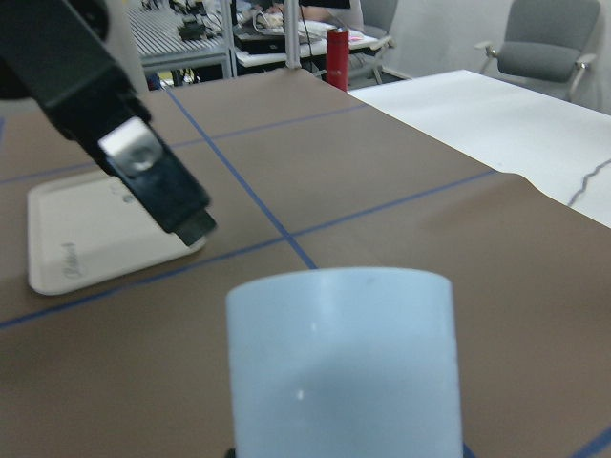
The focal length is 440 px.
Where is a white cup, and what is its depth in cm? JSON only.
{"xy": [345, 366], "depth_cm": 10.4}
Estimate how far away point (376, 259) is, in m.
0.575
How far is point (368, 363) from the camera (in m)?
0.104
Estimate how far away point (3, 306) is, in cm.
52.1
